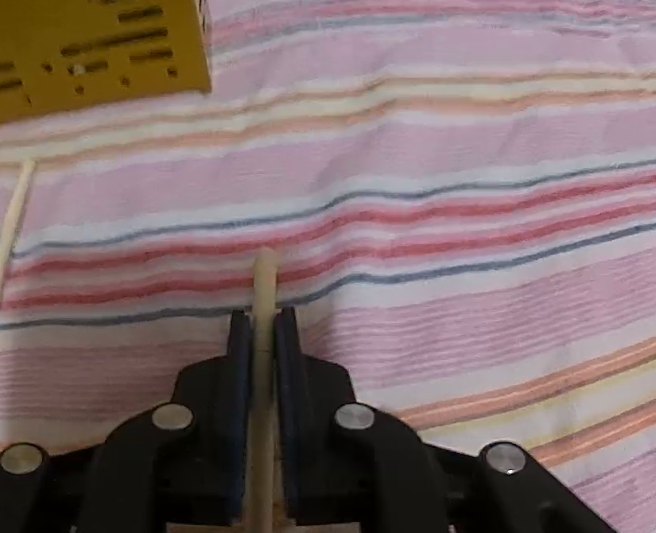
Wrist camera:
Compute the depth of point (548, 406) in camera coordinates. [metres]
0.131 meters.

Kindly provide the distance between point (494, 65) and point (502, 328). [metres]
0.136 meters.

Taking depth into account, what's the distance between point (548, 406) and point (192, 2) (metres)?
0.195 meters.

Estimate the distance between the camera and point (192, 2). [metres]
0.172 meters.

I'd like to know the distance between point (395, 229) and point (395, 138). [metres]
0.043 meters.

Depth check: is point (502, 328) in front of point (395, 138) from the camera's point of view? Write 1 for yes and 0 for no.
1

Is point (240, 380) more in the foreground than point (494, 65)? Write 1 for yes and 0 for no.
1

